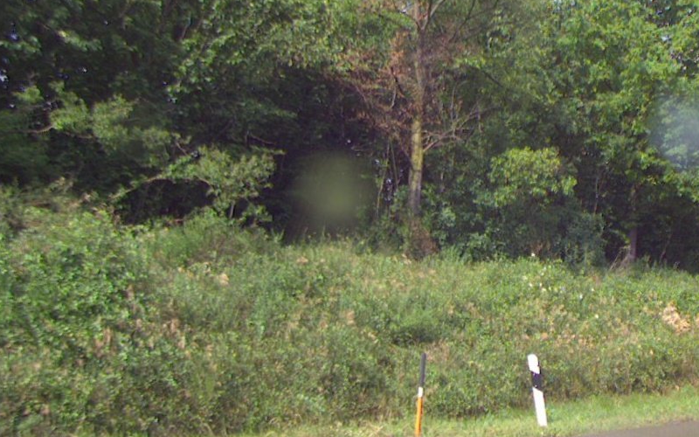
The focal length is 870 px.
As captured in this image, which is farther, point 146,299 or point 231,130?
point 231,130

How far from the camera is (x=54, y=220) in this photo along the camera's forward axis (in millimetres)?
14088

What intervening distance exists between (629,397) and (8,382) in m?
10.8

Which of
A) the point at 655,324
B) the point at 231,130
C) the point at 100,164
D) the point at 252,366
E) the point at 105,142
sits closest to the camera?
the point at 252,366

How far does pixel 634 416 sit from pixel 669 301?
27.1ft

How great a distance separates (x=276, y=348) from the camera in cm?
1305

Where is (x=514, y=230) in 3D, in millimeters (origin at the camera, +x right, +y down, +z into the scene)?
(4394, 296, 22825)

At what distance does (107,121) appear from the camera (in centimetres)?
1516

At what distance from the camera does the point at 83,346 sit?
11.4 metres

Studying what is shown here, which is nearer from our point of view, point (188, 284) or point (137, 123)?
point (188, 284)

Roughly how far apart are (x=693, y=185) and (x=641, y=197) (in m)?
2.98

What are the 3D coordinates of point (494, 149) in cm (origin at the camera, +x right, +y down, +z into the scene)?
(383, -175, 2278)

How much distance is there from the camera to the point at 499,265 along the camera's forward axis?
61.6 ft

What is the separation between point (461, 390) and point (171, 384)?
487 centimetres

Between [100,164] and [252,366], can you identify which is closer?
[252,366]

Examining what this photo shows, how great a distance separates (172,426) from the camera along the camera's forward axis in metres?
11.2

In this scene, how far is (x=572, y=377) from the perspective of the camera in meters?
15.7

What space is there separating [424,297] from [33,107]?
8181 mm

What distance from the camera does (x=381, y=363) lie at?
1402 centimetres

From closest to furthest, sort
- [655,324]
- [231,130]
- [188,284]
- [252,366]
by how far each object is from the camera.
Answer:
1. [252,366]
2. [188,284]
3. [655,324]
4. [231,130]

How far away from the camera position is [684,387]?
1735cm

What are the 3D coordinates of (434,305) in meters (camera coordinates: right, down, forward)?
(1.62, 1.57, 16.22)

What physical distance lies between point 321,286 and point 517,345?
3769mm
